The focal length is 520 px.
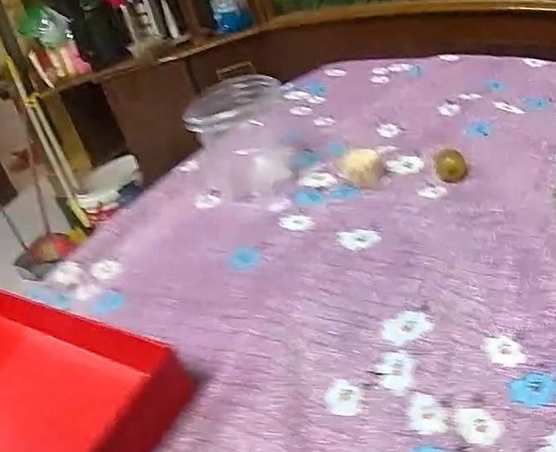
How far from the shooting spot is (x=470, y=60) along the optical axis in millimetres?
584

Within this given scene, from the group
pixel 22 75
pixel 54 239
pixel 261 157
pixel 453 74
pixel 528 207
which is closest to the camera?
pixel 528 207

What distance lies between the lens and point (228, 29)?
1.470m

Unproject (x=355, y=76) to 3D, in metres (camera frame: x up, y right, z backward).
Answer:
(0.191, 0.090, -0.629)

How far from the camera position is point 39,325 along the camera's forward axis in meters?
0.333

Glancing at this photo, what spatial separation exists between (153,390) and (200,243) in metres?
0.172

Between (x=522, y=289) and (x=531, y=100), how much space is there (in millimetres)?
286

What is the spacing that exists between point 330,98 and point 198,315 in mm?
349

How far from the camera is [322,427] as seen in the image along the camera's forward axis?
217mm

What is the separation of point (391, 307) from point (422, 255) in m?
0.048

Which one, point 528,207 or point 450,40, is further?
point 450,40

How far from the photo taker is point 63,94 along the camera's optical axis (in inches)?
78.20

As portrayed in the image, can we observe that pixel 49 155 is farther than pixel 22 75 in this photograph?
Yes

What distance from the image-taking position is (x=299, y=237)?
1.164 feet

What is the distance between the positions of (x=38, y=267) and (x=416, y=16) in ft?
6.270

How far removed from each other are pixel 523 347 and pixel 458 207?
0.134m

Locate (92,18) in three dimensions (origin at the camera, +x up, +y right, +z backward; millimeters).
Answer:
(727, -623, -1573)

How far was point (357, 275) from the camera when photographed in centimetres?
30.2

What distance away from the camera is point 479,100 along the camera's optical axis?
0.479 meters

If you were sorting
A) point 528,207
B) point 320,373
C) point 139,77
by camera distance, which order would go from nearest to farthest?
point 320,373 < point 528,207 < point 139,77

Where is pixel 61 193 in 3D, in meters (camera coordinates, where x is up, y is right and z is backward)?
(0.189, -0.961, -2.182)

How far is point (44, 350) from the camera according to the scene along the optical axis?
32.2cm

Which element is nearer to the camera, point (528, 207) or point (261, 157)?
point (528, 207)
